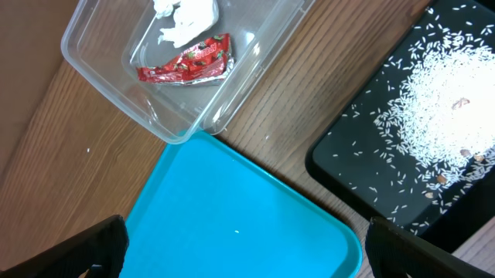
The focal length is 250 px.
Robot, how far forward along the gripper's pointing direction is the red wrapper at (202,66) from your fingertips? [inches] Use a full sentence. The approach depth from the fingertips to the red wrapper at (202,66) is about 10.4 inches.
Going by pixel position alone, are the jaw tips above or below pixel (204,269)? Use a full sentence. The jaw tips appear above pixel (204,269) in the 2D image.
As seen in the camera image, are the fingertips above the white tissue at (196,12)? No.
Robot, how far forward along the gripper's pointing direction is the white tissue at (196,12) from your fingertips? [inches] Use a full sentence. The approach depth from the fingertips to the white tissue at (196,12) is about 10.7 inches.
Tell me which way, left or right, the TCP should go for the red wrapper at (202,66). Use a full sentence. In this image, the red wrapper at (202,66) sits on the gripper's left.
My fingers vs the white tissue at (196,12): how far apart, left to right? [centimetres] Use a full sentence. The left-right offset of the white tissue at (196,12) with respect to the end effector is 6.2 centimetres to the left.
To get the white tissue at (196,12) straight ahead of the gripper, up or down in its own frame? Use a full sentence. For pointing at the white tissue at (196,12), the required vertical shift in the end effector's frame is up.
